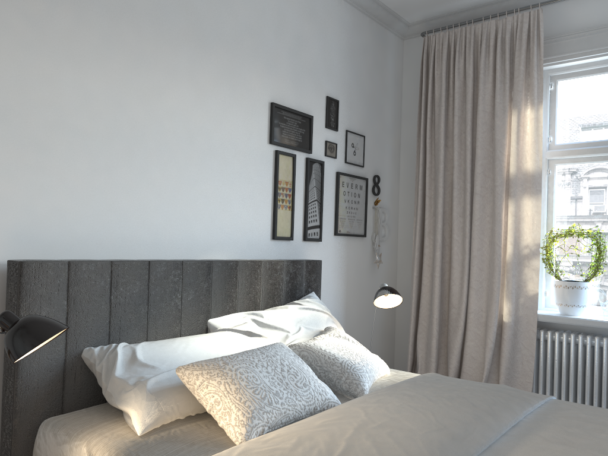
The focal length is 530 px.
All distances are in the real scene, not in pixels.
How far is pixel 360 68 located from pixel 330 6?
0.47 m

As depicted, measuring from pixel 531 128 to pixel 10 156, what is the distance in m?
2.84

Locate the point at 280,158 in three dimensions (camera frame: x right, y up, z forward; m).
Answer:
(-0.13, 0.45, 2.98)

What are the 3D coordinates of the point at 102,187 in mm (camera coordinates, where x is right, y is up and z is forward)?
(-823, 206, 2150)

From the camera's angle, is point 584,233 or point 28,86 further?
point 584,233

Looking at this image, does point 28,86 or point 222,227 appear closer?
point 28,86

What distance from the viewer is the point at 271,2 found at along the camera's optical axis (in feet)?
9.57

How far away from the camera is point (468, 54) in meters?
3.53

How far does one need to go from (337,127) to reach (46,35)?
187cm

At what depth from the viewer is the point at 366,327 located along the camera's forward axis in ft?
12.3

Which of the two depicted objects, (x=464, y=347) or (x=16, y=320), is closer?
(x=16, y=320)

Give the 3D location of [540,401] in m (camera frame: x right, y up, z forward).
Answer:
(0.91, -0.63, 2.03)

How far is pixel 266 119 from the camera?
2906mm

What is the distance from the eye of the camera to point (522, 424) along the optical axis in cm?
178

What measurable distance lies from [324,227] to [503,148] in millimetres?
1237

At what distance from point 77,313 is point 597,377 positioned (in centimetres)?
284

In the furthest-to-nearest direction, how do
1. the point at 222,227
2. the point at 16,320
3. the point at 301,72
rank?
the point at 301,72 → the point at 222,227 → the point at 16,320

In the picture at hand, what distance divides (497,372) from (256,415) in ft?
7.34

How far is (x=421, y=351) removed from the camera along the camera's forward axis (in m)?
3.57

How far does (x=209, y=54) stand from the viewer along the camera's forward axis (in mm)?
2581

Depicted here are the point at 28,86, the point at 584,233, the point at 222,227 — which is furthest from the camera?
the point at 584,233

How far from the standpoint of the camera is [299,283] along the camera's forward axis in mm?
2889

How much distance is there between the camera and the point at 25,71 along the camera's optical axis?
1.91m
